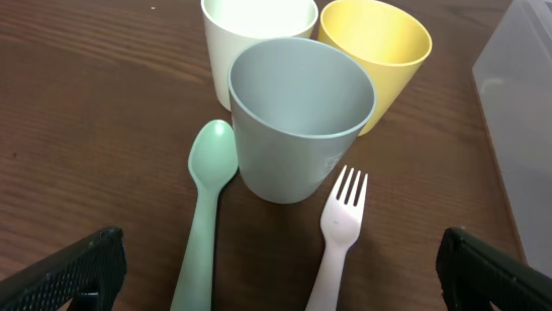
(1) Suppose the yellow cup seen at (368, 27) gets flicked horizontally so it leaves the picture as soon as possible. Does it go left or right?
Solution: right
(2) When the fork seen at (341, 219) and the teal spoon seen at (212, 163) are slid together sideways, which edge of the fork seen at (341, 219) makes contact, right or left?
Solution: left
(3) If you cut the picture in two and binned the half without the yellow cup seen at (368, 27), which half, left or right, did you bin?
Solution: left
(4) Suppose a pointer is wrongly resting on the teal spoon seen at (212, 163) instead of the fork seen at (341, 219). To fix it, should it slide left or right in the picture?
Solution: right
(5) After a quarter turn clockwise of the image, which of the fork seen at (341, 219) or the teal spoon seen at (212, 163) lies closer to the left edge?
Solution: the fork
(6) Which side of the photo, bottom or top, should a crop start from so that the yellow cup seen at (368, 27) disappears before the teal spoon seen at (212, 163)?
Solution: top
